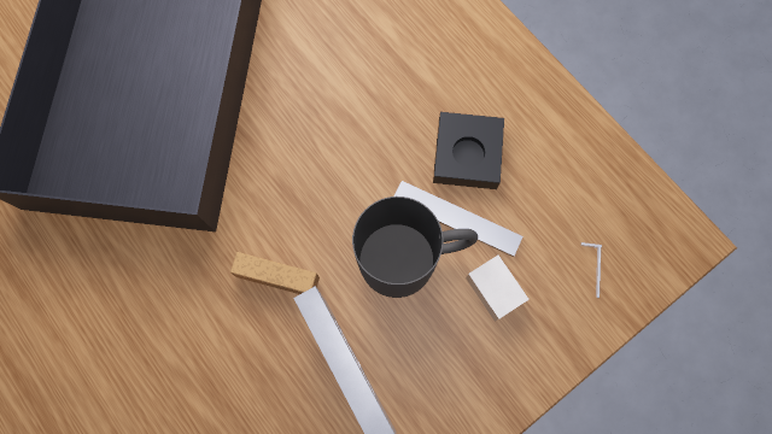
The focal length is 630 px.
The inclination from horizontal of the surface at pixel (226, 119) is 90°.
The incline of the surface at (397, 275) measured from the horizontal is 0°.
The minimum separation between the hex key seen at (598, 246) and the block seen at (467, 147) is 9.9cm.
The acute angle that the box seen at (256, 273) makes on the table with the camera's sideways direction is 15°.
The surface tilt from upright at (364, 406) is 90°.
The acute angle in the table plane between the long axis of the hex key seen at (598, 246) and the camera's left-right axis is 83°.
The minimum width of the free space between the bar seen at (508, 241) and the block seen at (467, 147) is 1.3cm.
